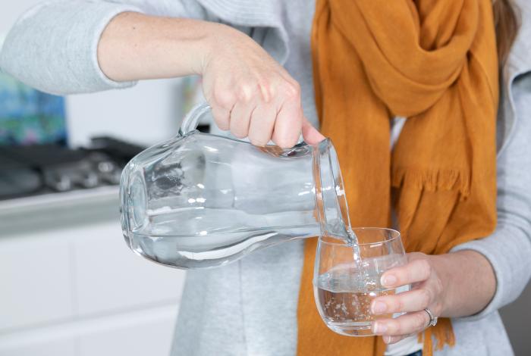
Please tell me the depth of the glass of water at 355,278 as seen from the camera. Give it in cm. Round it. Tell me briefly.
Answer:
Depth: 112 centimetres.
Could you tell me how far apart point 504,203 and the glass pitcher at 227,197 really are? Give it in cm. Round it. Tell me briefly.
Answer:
Around 49 centimetres.
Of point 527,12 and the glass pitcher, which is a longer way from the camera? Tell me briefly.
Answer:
Point 527,12 sits farther back.
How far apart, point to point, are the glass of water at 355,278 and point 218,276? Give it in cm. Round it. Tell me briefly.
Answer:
That's roughly 29 centimetres.
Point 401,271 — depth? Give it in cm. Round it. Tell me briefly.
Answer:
112 centimetres from the camera.
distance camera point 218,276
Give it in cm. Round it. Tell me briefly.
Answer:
136 centimetres.
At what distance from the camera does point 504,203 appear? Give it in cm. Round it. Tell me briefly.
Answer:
Approximately 142 centimetres.
